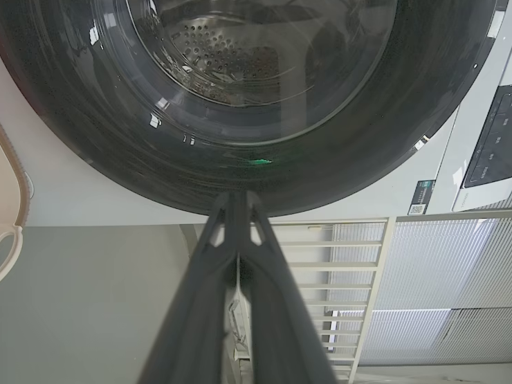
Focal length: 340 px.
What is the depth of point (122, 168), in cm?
42.9
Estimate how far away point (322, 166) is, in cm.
42.8
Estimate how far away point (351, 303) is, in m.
2.210
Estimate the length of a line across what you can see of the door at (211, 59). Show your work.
Physical span ≈ 49.4 cm
Opposite edges: (3, 59), (484, 59)
Span in the image = 484 - 3 = 481 px
